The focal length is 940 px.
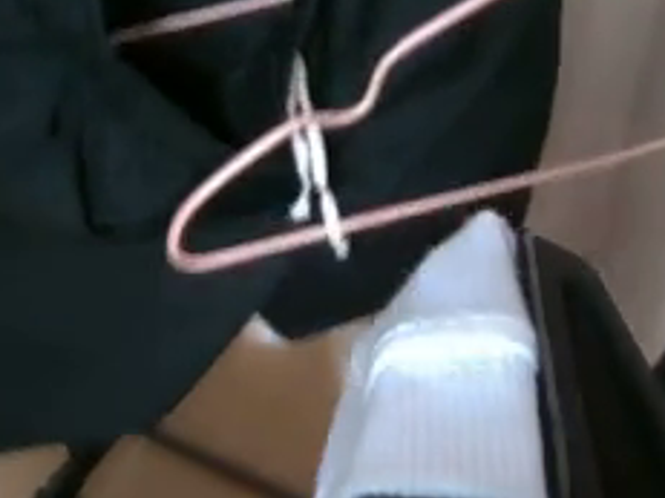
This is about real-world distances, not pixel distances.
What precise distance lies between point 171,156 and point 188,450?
3.140ft

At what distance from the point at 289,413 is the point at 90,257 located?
856 mm

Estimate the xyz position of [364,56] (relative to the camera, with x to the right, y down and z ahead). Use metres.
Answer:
(0.021, -0.120, 0.599)

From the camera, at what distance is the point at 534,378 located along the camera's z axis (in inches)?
4.12

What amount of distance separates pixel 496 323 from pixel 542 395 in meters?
0.010

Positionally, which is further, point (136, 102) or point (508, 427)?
point (136, 102)

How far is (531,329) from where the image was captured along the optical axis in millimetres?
111

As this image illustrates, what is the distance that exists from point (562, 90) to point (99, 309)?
54.4 cm

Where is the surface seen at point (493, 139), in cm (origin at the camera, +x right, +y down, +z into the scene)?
(12.0, -8.0, 69.5)

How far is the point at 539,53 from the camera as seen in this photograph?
0.651 metres

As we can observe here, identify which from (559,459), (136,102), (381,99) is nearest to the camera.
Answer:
(559,459)

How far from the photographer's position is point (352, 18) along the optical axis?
1.916ft

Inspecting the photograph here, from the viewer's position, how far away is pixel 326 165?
64.7cm

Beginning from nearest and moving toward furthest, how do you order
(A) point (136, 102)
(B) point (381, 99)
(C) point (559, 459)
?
(C) point (559, 459) → (A) point (136, 102) → (B) point (381, 99)

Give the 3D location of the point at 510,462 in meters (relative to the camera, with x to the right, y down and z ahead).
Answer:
(0.018, 0.021, 0.091)

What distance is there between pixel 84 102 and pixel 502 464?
0.474 metres

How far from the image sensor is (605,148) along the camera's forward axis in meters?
1.010

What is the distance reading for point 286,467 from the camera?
1.408m

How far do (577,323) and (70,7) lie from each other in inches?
17.20

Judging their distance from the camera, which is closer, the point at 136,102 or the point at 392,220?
the point at 136,102

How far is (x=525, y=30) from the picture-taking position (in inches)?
24.62

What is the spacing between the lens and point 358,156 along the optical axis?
653 millimetres
